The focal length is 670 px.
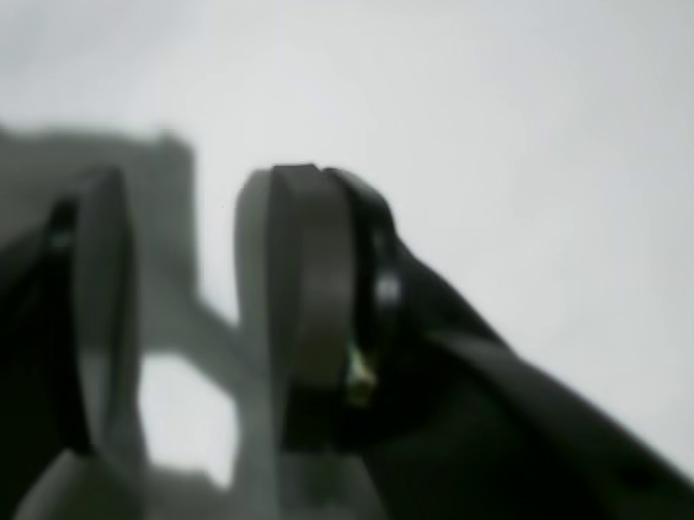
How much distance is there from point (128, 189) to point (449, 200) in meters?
0.059

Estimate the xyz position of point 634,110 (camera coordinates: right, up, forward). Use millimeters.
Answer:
(49, 26, 128)

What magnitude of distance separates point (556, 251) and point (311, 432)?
0.056 m

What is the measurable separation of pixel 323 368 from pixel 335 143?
5.1 centimetres

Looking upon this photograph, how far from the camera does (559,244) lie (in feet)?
0.409

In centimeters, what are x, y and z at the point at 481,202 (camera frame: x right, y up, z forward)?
(2.3, 1.0, 12.5)

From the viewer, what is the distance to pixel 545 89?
0.128 metres

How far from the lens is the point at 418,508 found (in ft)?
0.281

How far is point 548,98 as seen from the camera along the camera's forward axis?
0.128 metres

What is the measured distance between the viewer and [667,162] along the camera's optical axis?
127mm

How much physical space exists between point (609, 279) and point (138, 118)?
89 millimetres

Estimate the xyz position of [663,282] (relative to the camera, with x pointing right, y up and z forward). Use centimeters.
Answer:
(5.2, -0.4, 12.4)

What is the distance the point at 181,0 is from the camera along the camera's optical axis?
0.418 feet

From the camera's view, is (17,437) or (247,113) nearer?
(17,437)

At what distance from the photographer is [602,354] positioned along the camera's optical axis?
4.82 inches

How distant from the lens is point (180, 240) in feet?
0.397

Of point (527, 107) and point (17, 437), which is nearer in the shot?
point (17, 437)

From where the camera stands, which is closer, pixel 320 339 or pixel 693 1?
pixel 320 339

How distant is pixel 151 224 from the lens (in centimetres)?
12.1

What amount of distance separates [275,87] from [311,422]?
6.4cm

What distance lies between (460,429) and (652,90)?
0.082 meters
